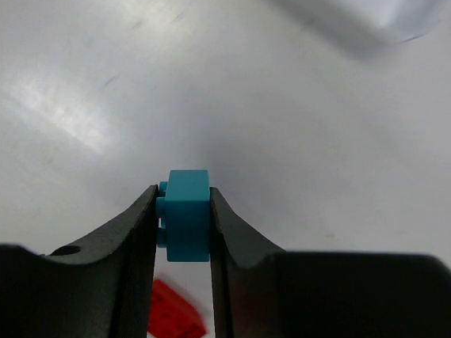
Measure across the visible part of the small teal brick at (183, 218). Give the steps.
Actual size: about 4.1 cm
Opposite edges: (183, 170), (183, 261)
Size in pixels = 261 - 170 = 91 px
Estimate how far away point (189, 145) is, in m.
0.230
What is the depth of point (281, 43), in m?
0.219
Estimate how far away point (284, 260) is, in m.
0.034
